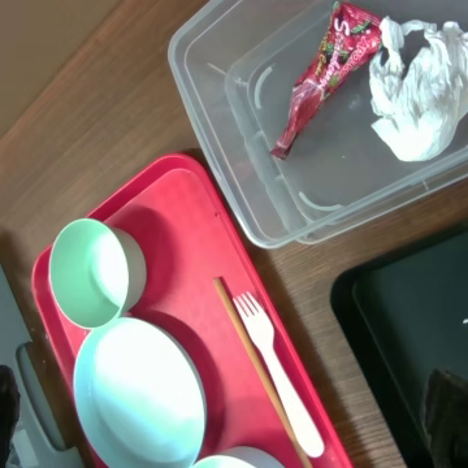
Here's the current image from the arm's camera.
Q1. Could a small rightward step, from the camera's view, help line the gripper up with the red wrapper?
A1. yes

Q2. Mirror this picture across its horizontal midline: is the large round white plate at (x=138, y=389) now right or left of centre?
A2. left

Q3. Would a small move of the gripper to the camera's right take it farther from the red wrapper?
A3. no

